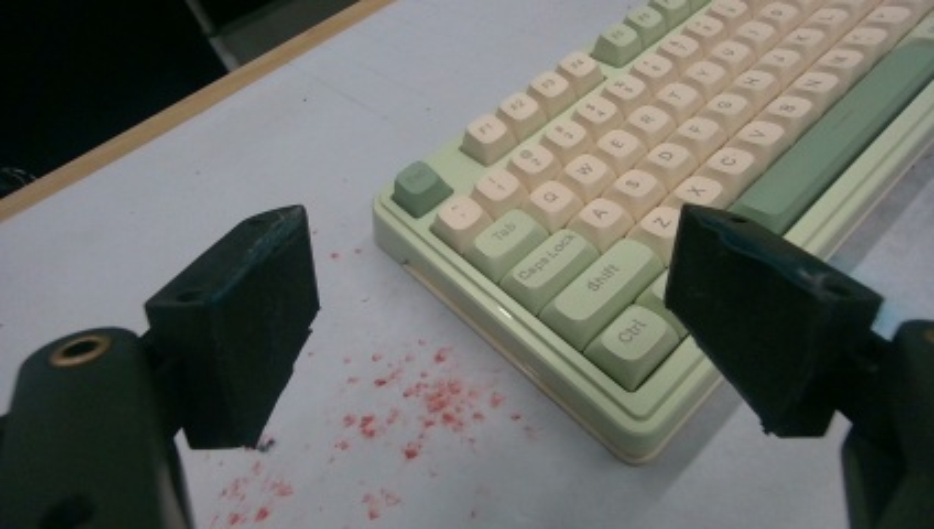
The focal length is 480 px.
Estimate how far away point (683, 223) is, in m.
0.097
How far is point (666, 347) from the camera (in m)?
0.137
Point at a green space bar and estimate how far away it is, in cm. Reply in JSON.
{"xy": [789, 186], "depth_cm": 15.9}
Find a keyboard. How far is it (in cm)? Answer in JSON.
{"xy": [743, 106], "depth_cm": 18.6}
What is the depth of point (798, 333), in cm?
7.1
